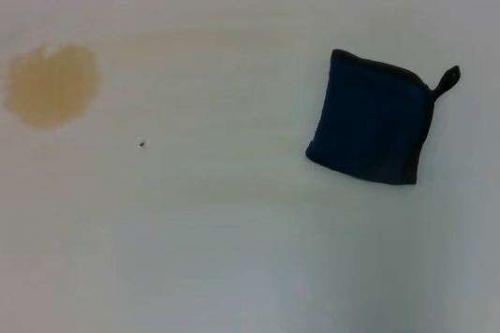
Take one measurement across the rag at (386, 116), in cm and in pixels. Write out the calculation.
Physical span ≈ 10.5 cm
Opposite edges: (324, 100), (429, 127)
Apparent span = sqrt((429 - 324)^2 + (127 - 100)^2) = 108 px
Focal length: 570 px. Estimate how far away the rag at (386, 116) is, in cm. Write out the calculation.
Distance = focal length * physical span / apparent span = 570 * 10.5 / 108 = 55.4 cm
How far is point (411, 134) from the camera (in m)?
0.55
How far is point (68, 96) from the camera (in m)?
0.55
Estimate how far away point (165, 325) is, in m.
0.49
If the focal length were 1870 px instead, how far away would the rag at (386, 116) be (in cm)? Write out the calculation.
Distance = focal length * physical span / apparent span = 1870 * 10.5 / 108 = 181.8 cm
